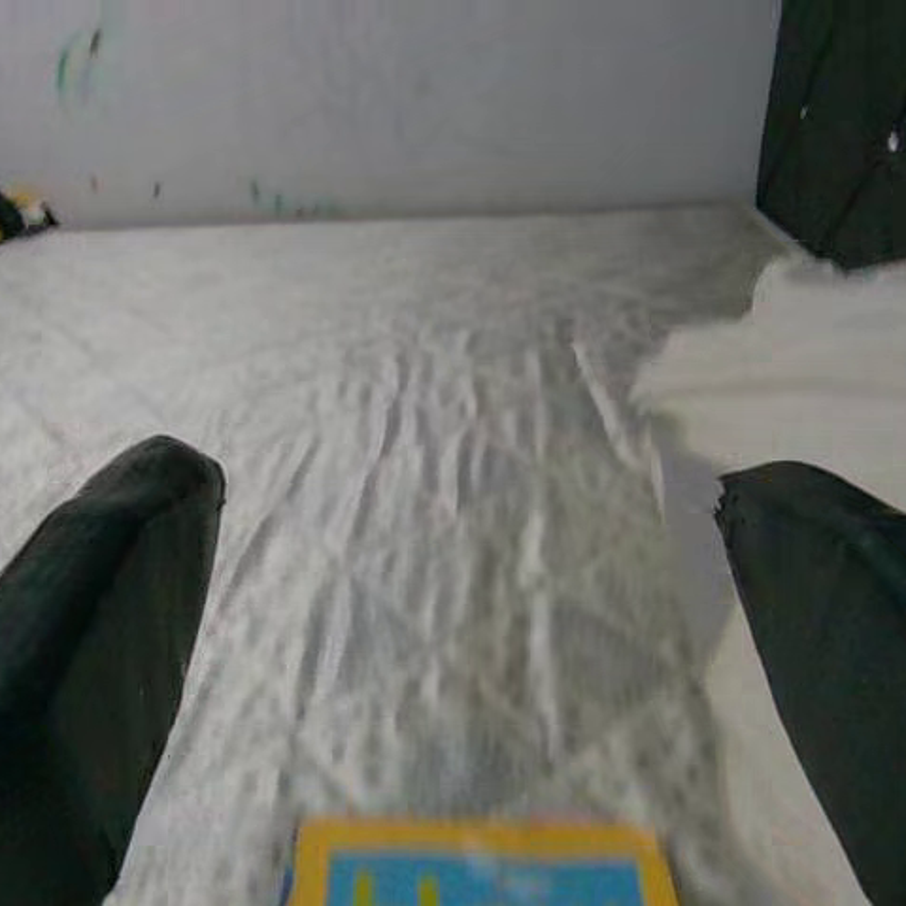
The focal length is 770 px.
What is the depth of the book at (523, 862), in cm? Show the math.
Actual span ≈ 16.4 cm
Edge pixels: (293, 862), (667, 862)
Span in pixels = 667 - 293 = 374 px
Depth = focal length * actual span / span in pixels = 770 * 16.4 / 374 = 33.8 cm
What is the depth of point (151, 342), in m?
0.894
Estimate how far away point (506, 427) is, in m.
0.671
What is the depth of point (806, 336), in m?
0.445
